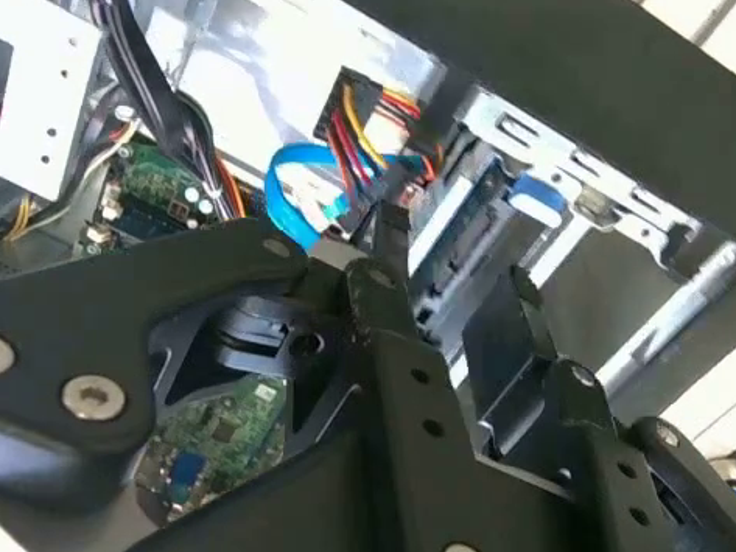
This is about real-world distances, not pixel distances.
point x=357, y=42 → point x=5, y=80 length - 107 mm
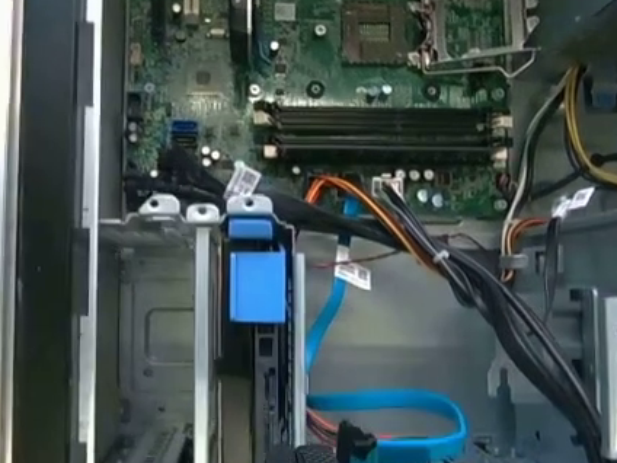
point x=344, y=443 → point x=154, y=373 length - 217 mm
